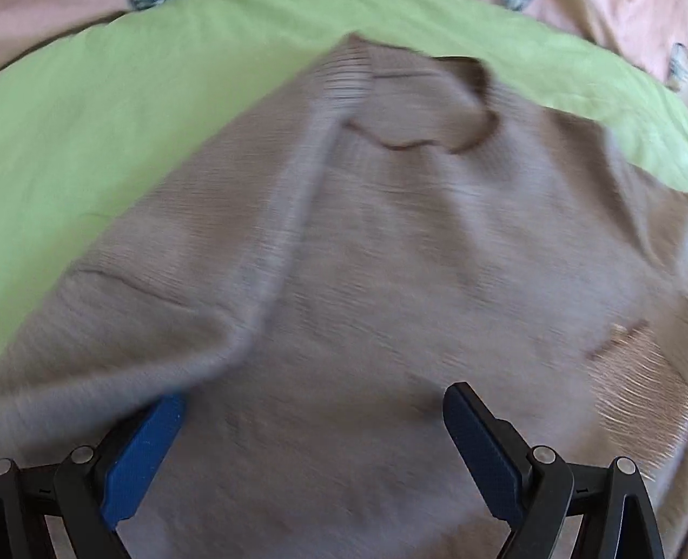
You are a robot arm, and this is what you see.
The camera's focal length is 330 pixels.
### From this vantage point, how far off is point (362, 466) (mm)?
Approximately 94 millimetres.

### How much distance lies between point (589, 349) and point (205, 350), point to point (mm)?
Approximately 168 millimetres.

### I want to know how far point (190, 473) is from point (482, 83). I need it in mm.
Approximately 250 millimetres.

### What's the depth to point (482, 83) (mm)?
Approximately 175 millimetres.

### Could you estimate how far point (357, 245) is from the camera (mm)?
Approximately 125 millimetres.

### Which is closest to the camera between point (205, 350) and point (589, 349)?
Point (205, 350).

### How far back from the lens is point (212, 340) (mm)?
Approximately 88 millimetres.

